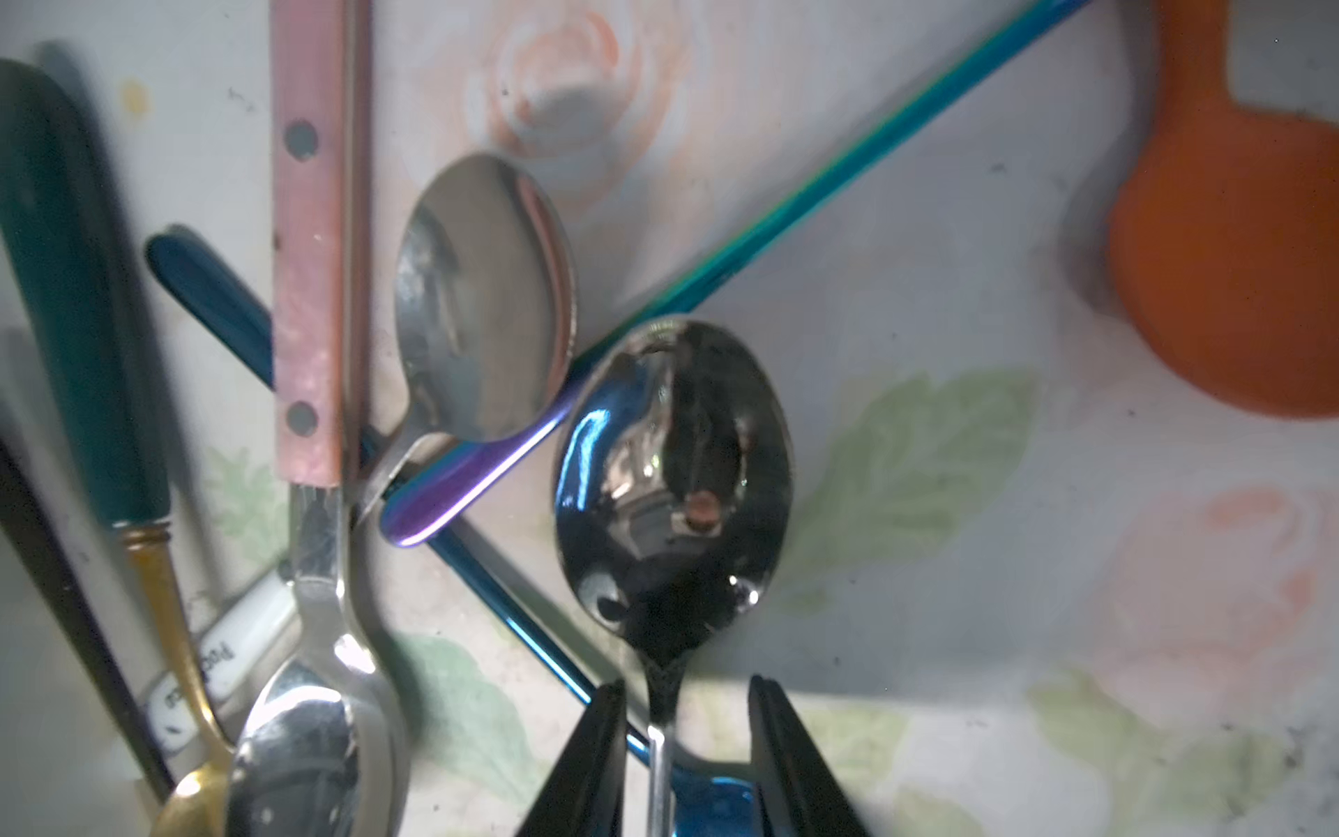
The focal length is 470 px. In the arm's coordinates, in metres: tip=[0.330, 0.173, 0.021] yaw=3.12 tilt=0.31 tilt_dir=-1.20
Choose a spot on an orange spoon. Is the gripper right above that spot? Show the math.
Orange spoon: at (1231, 290)
Spot straight below the gripper: (677, 693)
Error right in the picture: about 0.089 m
Error up in the picture: about 0.075 m
Picture right, in the arm's axes = (cos(yaw), sin(yaw)) = (cos(3.12), sin(3.12)) = (-1.000, 0.022)
Picture up, in the arm's axes = (-sin(yaw), cos(yaw)) = (-0.022, -1.000)
Move = error right * picture right + error up * picture up = 0.089 * (-1.000, 0.022) + 0.075 * (-0.022, -1.000) = (-0.091, -0.073) m
Target = tip + move = (0.330, 0.173) + (-0.091, -0.073) = (0.239, 0.100) m
Length of the move = sqrt((-0.091)^2 + (-0.073)^2) = 0.117 m
Lined up (within 0.02 m)? 0.117 >= 0.02, so no
